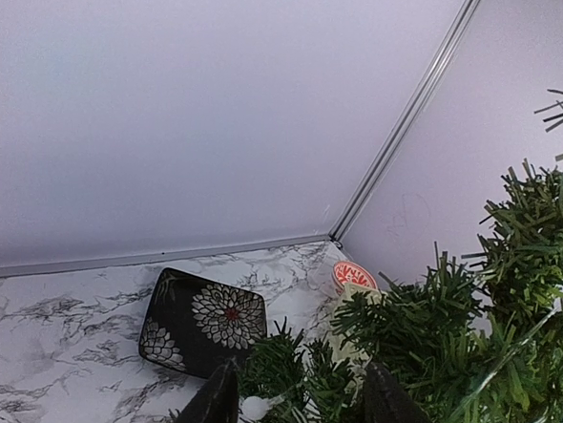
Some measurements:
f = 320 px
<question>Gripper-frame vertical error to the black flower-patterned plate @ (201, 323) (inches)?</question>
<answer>10.8 down</answer>
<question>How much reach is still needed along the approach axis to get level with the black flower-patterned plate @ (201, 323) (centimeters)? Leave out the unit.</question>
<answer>30.2</answer>
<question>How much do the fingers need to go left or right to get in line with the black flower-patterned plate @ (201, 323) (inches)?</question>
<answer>6.2 left</answer>
